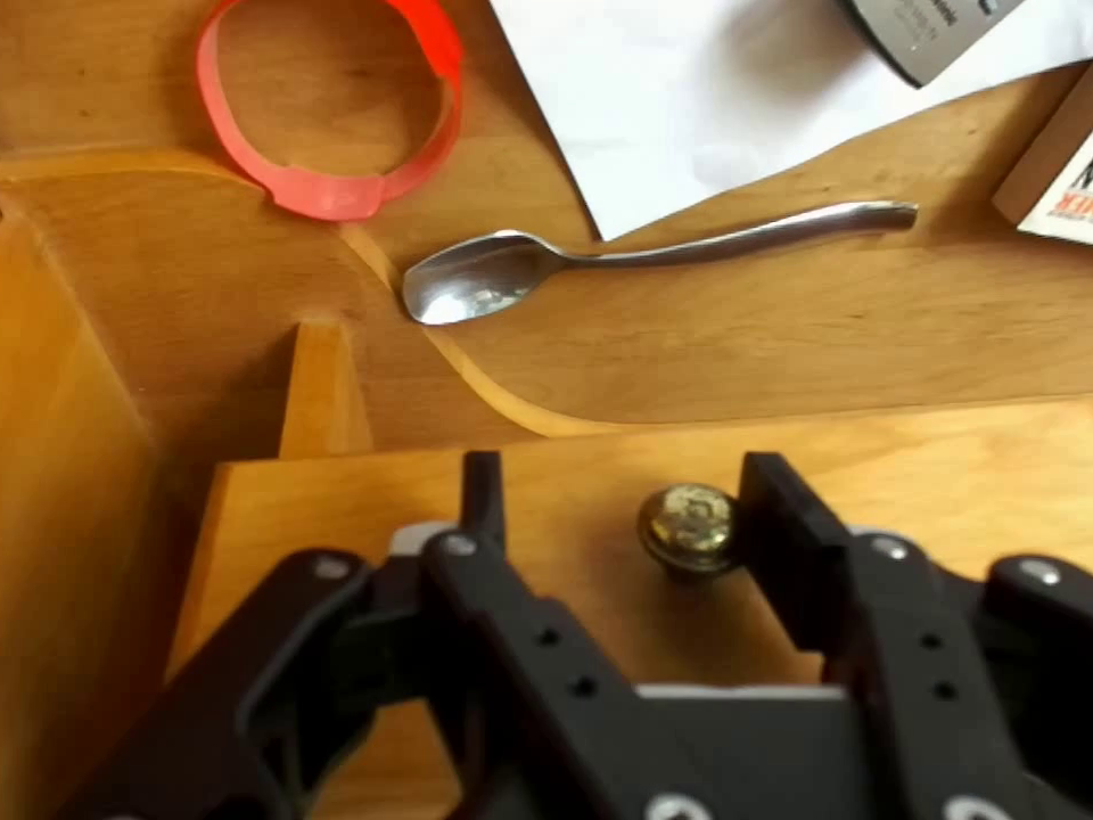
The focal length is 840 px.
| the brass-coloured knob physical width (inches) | 0.7 |
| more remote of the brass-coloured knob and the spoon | spoon |
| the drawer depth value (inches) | 7.0 |
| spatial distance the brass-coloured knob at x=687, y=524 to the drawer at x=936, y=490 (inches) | 2.3 |
